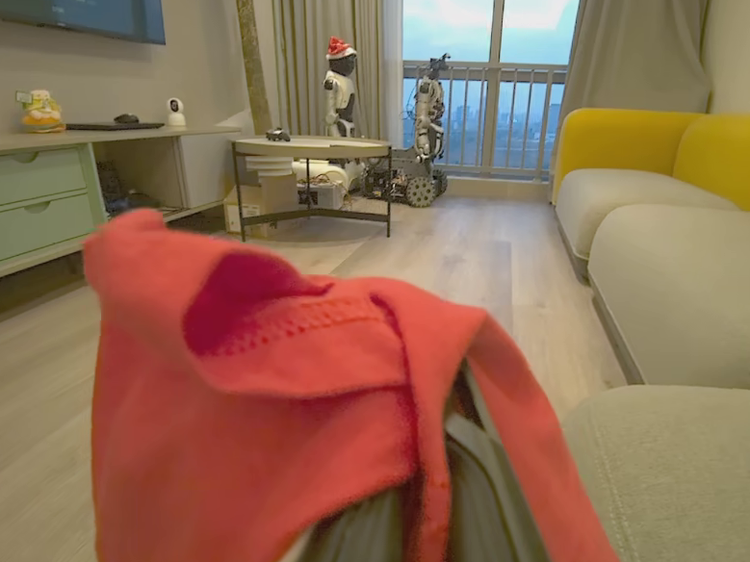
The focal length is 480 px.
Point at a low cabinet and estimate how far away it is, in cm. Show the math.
Location: (19, 196)
Edge pixels: (16, 136), (33, 264)
Span in the image = sqrt((33 - 16)**2 + (264 - 136)**2) = 129 px
Physical span ~ 38.3 cm
Depth = focal length * physical span / span in the image = 480 * 38.3 / 129 = 142.5 cm
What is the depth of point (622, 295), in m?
1.25
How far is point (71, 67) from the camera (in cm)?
188.1
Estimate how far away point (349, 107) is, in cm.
340.1
